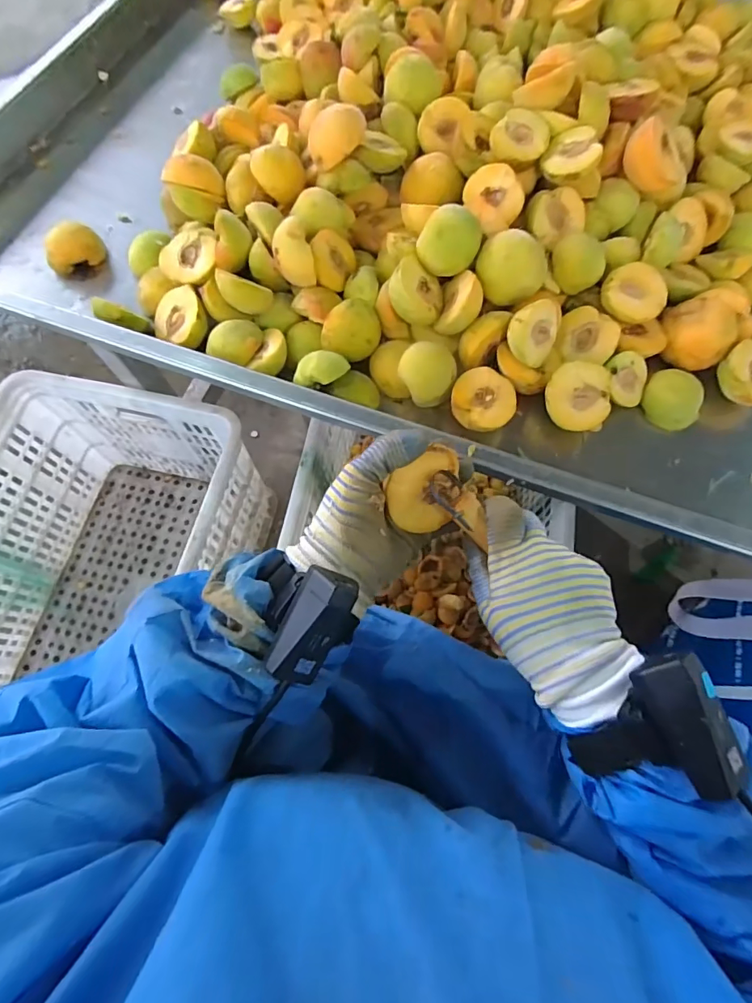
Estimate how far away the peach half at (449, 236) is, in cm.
46.3
